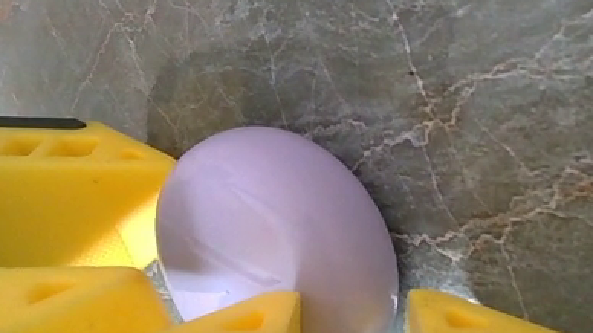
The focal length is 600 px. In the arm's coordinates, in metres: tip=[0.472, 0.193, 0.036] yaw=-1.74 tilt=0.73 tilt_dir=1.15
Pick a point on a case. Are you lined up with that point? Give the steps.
Case: pixel (263, 234)
Where the gripper would land, going straight down: (356, 315)
Offset right in the image ≈ -0.014 m
Offset up in the image ≈ 0.012 m
Image right, in the arm's axes = (cos(yaw), sin(yaw)) = (cos(-1.74), sin(-1.74)) = (-0.168, -0.986)
Image up, in the arm's axes = (-sin(yaw), cos(yaw)) = (0.986, -0.168)
Move = offset right × image right + offset up × image up = -0.014 × (-0.168, -0.986) + 0.012 × (0.986, -0.168) = (0.014, 0.012) m
New position = tip + move = (0.472, 0.193) + (0.014, 0.012) = (0.486, 0.205) m
Length of the move = √(0.014² + 0.012²) = 0.018 m
Lined up (within 0.02 m)? 0.018 < 0.02, so yes
